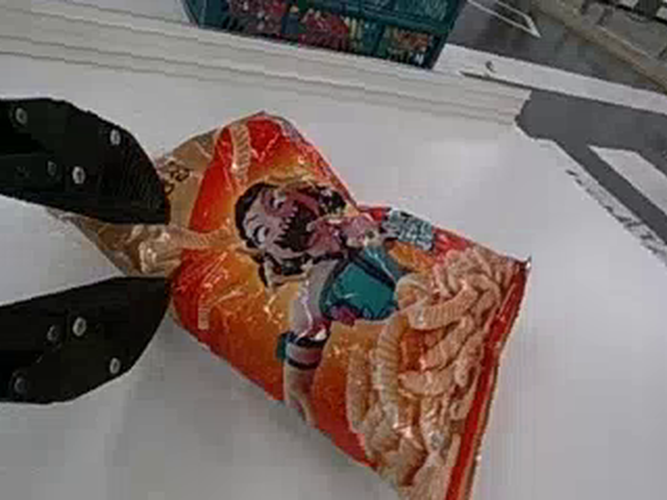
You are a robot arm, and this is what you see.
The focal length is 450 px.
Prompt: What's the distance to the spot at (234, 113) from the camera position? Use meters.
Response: Roughly 0.388 m from the viewpoint.

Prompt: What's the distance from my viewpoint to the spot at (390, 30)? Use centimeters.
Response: It's about 52.4 cm away.

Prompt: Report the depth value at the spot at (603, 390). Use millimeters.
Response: Somewhere near 298 mm.

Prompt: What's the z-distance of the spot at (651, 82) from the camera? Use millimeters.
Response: Somewhere near 5436 mm.

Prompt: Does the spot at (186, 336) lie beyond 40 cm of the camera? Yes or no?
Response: no

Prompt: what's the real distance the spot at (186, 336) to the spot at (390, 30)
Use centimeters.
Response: That's roughly 44.4 cm.

